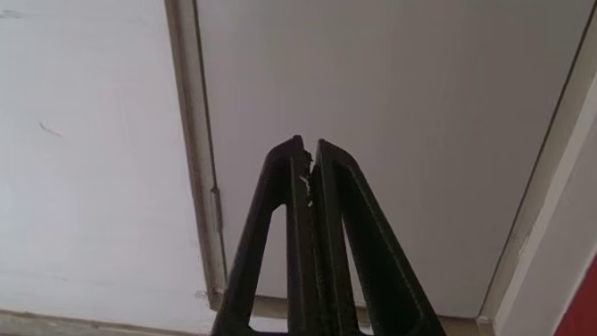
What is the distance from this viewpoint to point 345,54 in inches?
30.74

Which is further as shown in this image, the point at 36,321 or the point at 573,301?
the point at 36,321

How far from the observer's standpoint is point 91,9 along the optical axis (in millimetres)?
742

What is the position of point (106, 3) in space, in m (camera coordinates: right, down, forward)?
(-0.247, -0.211, 0.734)

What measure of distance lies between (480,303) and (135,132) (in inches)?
26.96

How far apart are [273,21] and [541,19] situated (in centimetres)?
32.6

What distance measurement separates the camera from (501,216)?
3.072 ft

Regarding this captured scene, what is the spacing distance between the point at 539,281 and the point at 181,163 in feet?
2.006

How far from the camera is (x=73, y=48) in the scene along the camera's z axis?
782mm

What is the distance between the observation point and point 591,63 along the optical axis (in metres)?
0.754

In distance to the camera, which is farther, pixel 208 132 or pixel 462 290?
pixel 462 290

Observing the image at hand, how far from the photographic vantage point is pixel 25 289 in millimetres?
1160

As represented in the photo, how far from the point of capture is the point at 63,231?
3.374 ft

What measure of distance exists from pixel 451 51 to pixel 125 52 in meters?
0.431

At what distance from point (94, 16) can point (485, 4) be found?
492 mm

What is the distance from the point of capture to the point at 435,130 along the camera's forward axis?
84.5cm

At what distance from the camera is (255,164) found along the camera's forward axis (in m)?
0.908

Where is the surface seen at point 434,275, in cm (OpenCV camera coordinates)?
(23.8, 19.1, 104.5)

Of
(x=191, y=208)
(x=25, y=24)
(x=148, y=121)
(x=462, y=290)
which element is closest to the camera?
(x=25, y=24)

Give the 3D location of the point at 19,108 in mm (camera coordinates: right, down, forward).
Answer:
(-426, -90, 857)

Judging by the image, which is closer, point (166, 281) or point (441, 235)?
point (441, 235)

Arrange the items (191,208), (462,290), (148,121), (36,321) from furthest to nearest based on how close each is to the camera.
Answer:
(36,321)
(462,290)
(191,208)
(148,121)

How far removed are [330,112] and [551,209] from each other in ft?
1.175
